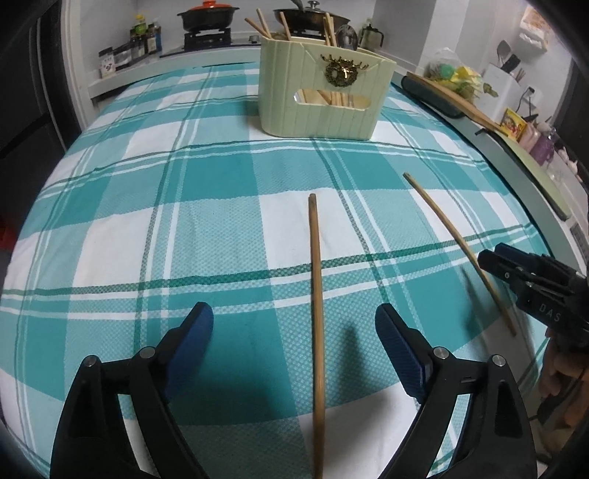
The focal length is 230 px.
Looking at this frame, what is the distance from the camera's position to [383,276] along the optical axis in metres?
0.164

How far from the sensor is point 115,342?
110mm

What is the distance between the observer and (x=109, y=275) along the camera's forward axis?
13.6 centimetres

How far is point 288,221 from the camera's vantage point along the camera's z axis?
0.185m

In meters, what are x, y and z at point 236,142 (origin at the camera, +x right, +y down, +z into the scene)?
(-0.067, -0.121, 0.247)

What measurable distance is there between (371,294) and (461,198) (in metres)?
0.223

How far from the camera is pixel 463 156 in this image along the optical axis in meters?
0.334

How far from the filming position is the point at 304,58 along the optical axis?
0.589 feet

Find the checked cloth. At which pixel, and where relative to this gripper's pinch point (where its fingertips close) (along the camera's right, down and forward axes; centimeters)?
[154, 206], offset (-12.6, -7.0, 4.9)

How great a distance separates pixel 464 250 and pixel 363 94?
214mm

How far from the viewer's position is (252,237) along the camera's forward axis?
0.566 feet

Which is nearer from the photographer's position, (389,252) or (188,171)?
(389,252)

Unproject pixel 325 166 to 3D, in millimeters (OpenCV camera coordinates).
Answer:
(36, -83, 234)

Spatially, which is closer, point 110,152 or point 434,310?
point 434,310

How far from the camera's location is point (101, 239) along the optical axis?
6.00 inches

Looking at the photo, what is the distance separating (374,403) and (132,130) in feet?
1.450

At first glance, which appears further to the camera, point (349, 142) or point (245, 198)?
point (349, 142)

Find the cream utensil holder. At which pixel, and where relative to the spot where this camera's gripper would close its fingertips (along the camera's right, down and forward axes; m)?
[320,99], offset (0.033, -0.204, 0.096)

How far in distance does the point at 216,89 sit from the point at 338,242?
41.0cm
